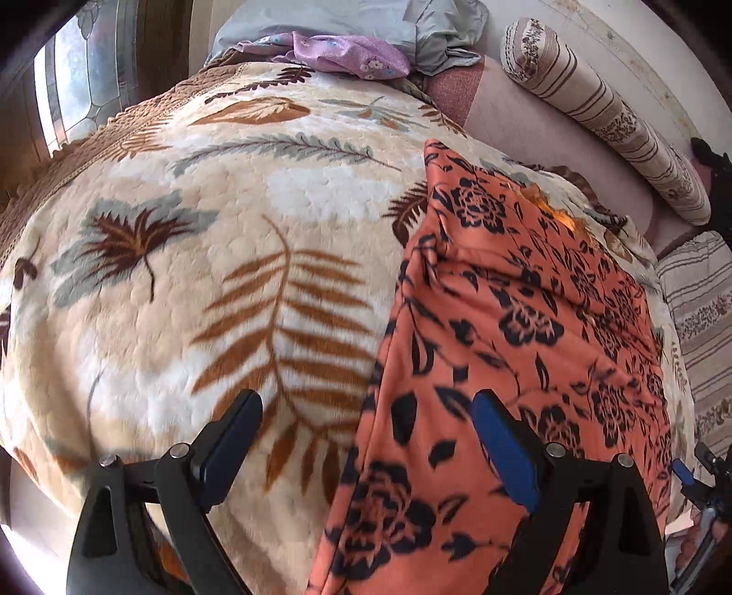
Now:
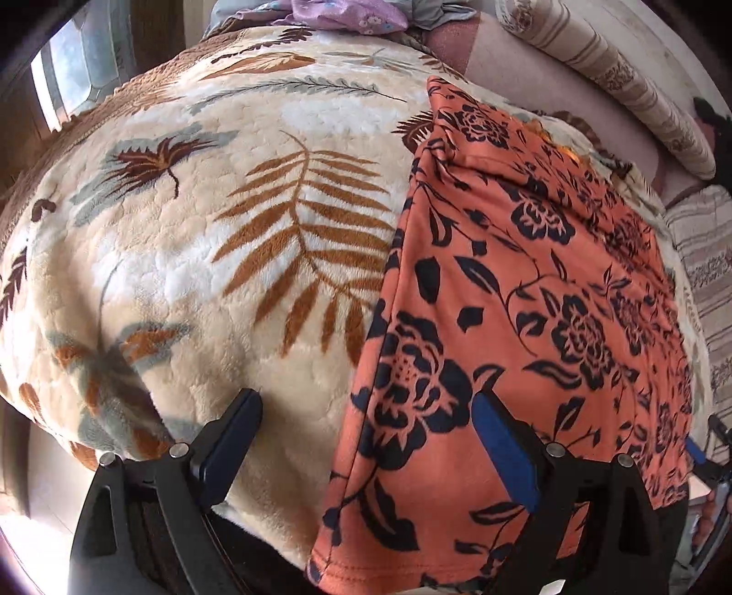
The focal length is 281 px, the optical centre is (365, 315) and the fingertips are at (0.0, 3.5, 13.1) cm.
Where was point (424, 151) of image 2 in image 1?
[414, 252]
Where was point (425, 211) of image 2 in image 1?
[408, 336]
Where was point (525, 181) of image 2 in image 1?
[519, 274]
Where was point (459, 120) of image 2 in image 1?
[454, 199]
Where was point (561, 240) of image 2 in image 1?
[548, 342]
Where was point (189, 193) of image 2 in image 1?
[164, 299]
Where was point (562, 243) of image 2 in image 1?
[548, 344]
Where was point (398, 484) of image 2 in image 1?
[365, 590]
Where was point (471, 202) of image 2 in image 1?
[459, 310]
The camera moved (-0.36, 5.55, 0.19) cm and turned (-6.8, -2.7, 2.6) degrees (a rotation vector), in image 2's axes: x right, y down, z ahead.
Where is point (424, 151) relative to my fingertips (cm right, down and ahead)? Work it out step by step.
Match in image 1: (414, 252)
Lens distortion: too large to triangulate
Depth by eye ~ 18.5 cm
Right of the camera ~ 4.5 cm
Down from the camera ~ -12.5 cm
Offset = (right, down, depth) - fingertips = (4.5, -12.5, 18.5) - (0.0, 3.5, 13.1) = (4.5, -16.0, 5.4) cm
Would closing now pinch that exact spot? no
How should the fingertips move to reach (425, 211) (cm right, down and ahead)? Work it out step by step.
Match in image 1: (408, 336)
Lens distortion: too large to triangulate
Depth by eye ~ 16.1 cm
Right of the camera ~ 3.7 cm
Down from the camera ~ -6.4 cm
Offset = (right, down, depth) - fingertips = (3.7, -6.4, 16.1) - (0.0, 3.5, 13.1) = (3.7, -9.9, 3.0) cm
Would closing now pinch that exact spot? no
